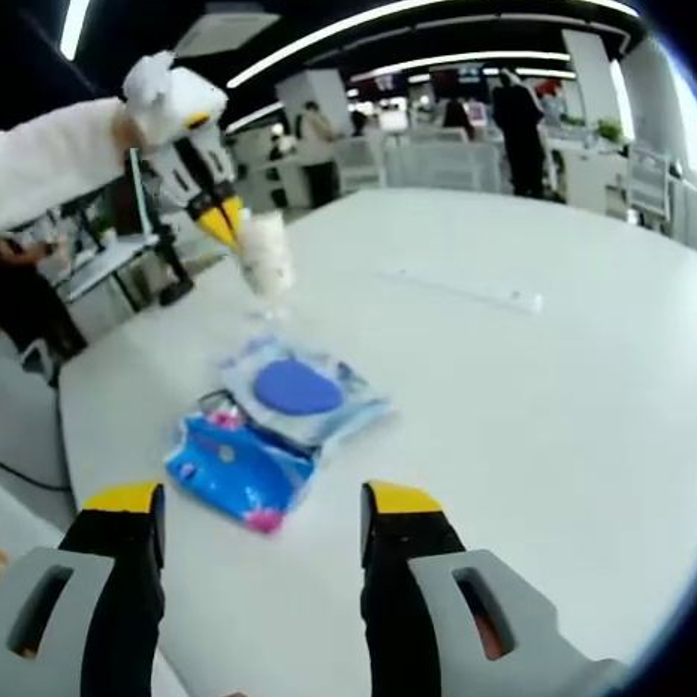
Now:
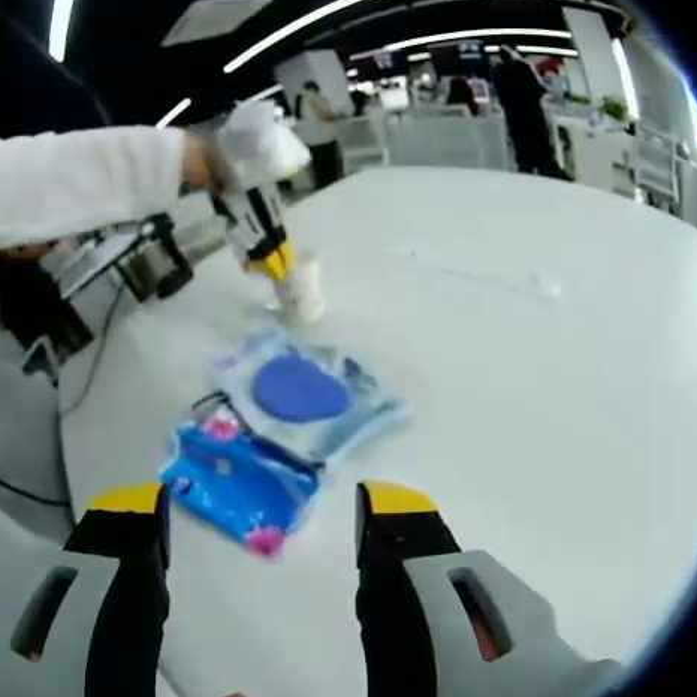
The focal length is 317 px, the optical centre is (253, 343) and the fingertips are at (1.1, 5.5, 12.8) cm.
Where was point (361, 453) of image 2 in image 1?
[353, 439]
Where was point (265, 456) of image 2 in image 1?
[266, 443]
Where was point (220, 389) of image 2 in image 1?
[224, 386]
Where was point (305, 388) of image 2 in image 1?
[302, 387]
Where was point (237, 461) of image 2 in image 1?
[240, 448]
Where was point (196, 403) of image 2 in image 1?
[201, 398]
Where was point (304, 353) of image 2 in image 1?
[301, 357]
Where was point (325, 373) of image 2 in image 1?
[320, 375]
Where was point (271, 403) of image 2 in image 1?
[271, 398]
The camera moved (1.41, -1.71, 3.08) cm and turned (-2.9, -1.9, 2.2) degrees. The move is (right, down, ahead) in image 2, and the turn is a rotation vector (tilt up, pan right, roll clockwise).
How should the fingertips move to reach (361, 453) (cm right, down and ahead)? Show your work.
Match in image 1: (353, 439)
Lens distortion: too large to triangulate
Depth by eye ≈ 24.3 cm
Right of the camera ≈ 9.0 cm
Down from the camera ≈ 9.2 cm
From the fingertips = (right, down, depth) - fingertips = (9.0, 9.2, 24.3) - (1.1, 5.5, 12.8) = (7.9, 3.7, 11.5) cm
If I closed now, would that point be between the fingertips? no
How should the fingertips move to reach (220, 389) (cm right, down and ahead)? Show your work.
Match in image 1: (224, 386)
Lens distortion: small
Without the rotation = (224, 386) rotated by (2.9, 1.9, -2.2) degrees = (236, 371)
Parallax in y = 371 - 389 = -18 px
Pixels from centre = 371 - 343 = 28 px
Depth = (focal length · move down - pixels from centre · move ahead) / parallax = (317 · (-1.71) - 28 · 3.08) / (-18) = (-542.07 - 86.24) / (-18) = -628.31 / (-18) = 34.9 cm
Right of the camera = (x - centre x) · depth / focal length = (220 - 253) · 34.9 / 317 = -3.6 cm
Down from the camera = (y - centre y) · depth / focal length = (389 - 343) · 34.9 / 317 = 5.1 cm
From the fingertips = (right, down, depth) - fingertips = (-3.6, 5.1, 34.9) - (1.1, 5.5, 12.8) = (-4.7, -0.4, 22.1) cm
If I closed now, would that point be between the fingertips? no
